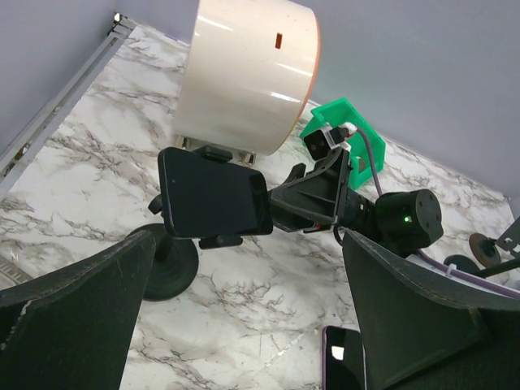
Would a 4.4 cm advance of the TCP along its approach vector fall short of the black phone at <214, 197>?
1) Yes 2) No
1
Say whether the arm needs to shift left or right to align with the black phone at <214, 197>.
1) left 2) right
1
